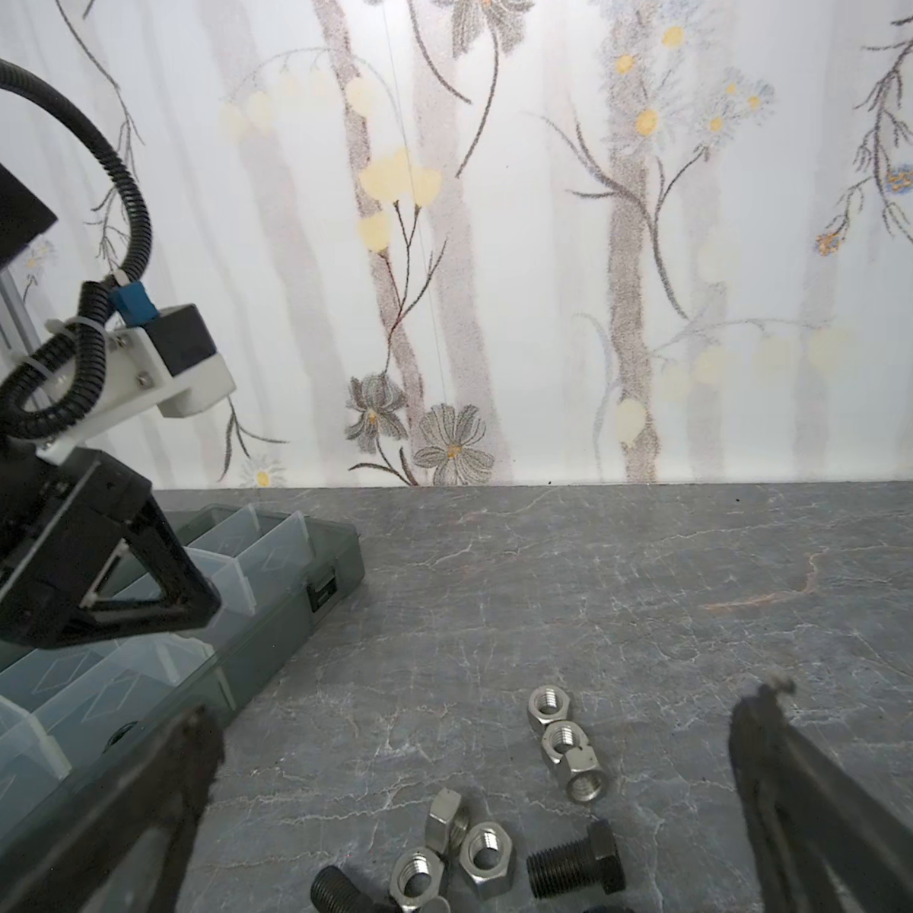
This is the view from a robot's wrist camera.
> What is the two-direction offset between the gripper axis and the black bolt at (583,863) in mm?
right: 52; down: 166
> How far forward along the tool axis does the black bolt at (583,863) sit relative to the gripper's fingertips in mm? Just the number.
63
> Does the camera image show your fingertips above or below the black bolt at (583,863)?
above
